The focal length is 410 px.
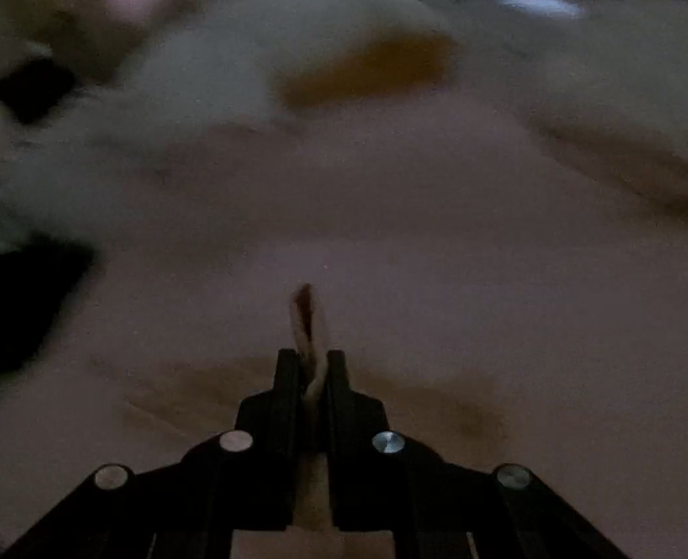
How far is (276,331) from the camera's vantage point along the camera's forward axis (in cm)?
33.5

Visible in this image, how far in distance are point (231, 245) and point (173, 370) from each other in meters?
0.172

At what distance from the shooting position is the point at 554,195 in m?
0.308

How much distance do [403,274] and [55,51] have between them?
5.419 ft

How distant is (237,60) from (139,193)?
25.4 centimetres

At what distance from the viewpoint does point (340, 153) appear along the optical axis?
417mm

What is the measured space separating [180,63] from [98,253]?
1.115 feet

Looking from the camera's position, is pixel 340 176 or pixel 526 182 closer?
pixel 526 182

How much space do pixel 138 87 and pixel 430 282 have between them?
1.592 ft

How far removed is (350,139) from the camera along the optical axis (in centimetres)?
42.0

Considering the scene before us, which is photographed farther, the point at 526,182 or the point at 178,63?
the point at 178,63

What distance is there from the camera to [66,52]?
3.612 feet

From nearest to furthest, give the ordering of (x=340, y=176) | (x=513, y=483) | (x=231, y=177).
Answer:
(x=513, y=483)
(x=340, y=176)
(x=231, y=177)

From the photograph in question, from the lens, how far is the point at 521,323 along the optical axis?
25.9 centimetres

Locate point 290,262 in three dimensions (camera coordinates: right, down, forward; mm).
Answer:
(-52, -16, 397)

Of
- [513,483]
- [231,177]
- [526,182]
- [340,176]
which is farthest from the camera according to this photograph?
[231,177]

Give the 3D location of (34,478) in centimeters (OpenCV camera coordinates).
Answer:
(-29.6, 20.2, 27.4)

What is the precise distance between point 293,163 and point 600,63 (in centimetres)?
34.4

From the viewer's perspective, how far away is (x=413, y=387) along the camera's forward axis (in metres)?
0.257

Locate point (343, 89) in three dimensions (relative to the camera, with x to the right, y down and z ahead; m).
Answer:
(0.002, -0.235, 0.466)

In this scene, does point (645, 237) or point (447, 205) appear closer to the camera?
point (645, 237)

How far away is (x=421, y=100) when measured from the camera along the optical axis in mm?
414

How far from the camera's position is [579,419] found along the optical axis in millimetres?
198
